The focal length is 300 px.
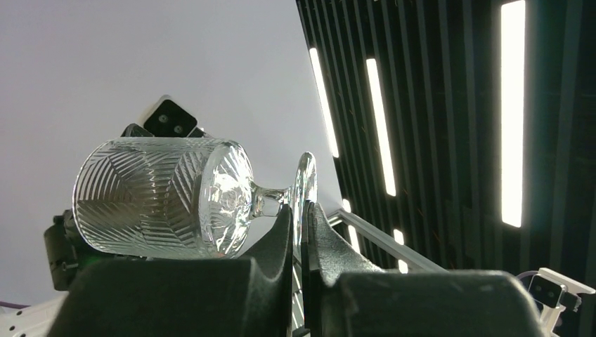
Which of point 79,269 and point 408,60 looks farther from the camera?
point 408,60

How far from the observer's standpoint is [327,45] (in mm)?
2768

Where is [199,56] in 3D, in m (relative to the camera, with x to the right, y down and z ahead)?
(-0.262, -0.283, 0.763)

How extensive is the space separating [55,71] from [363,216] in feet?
9.625

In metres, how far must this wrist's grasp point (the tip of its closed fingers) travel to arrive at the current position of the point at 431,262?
0.662

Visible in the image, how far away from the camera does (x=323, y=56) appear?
9.569ft

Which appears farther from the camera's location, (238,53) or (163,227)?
(238,53)

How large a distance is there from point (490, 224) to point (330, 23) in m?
2.004

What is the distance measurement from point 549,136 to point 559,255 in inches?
23.67

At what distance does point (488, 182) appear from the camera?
1.783 metres

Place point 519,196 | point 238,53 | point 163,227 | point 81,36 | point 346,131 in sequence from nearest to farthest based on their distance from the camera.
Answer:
1. point 163,227
2. point 81,36
3. point 238,53
4. point 519,196
5. point 346,131

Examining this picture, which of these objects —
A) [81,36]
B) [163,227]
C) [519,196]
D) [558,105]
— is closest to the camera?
[163,227]

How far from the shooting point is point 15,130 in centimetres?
65.0

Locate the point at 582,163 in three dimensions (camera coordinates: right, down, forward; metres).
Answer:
(1.251, -0.024, 1.344)

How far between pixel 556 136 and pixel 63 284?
1.883 meters

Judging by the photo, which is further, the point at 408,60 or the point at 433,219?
the point at 433,219

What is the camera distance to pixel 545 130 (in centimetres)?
144.3

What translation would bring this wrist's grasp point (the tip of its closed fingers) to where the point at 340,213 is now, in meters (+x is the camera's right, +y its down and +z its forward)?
(0.125, 0.132, 0.867)

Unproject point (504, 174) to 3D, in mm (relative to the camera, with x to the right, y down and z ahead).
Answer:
(1077, 32, 1610)

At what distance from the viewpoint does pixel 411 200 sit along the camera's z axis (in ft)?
7.934

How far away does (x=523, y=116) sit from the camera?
141.9 centimetres

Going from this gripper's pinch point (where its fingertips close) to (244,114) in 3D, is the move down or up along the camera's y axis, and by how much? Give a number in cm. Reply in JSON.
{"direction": "up", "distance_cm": 16.9}

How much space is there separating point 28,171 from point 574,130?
1921 mm

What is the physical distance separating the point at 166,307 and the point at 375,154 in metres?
2.704

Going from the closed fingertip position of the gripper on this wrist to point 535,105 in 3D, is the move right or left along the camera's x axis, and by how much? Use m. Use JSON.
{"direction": "right", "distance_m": 1.087}

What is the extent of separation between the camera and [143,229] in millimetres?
169

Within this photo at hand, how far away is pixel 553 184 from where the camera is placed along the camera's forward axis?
58.04 inches
